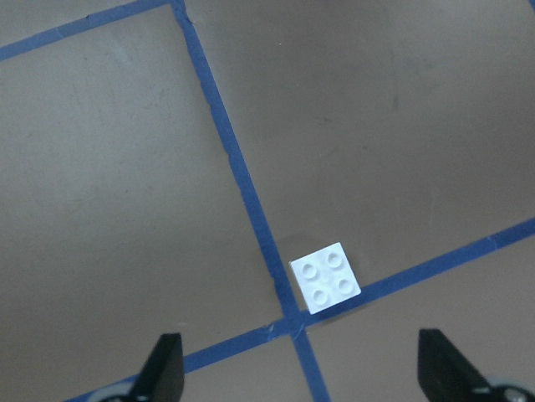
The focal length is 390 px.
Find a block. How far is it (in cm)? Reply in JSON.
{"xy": [323, 274], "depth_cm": 22.7}
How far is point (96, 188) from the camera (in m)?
0.253
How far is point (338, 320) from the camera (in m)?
0.241
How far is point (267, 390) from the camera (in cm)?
23.5
